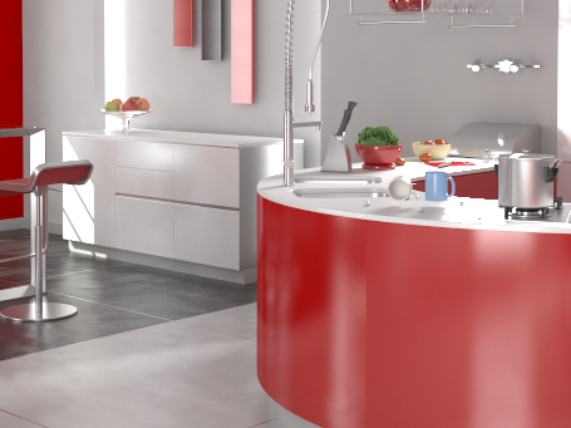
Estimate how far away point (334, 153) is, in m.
5.175
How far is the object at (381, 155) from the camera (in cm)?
535.3
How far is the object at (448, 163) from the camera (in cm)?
556.9
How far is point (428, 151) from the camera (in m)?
5.812
